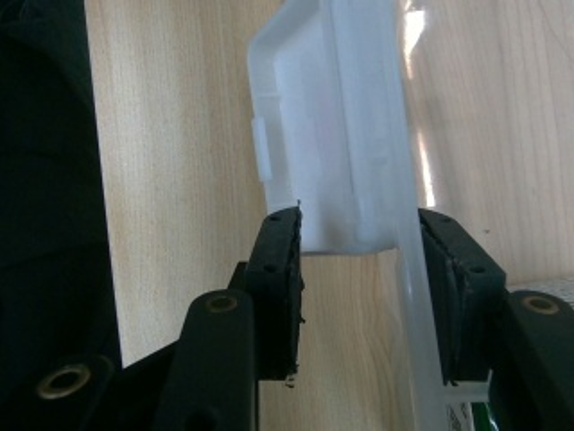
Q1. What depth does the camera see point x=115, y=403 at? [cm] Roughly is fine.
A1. The depth is 6cm.

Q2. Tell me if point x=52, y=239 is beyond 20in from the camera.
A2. no

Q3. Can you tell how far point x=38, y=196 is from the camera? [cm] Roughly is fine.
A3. Somewhere near 23cm.

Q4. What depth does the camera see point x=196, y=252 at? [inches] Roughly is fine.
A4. Around 7in.

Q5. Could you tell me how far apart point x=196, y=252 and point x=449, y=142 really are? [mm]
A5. Around 122mm.

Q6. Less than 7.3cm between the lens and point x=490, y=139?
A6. no

